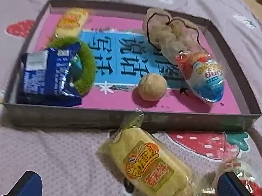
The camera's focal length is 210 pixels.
farther from camera (the yellow snack packet at pixel x=148, y=168 vs the small round beige ball at pixel x=152, y=87)	The small round beige ball
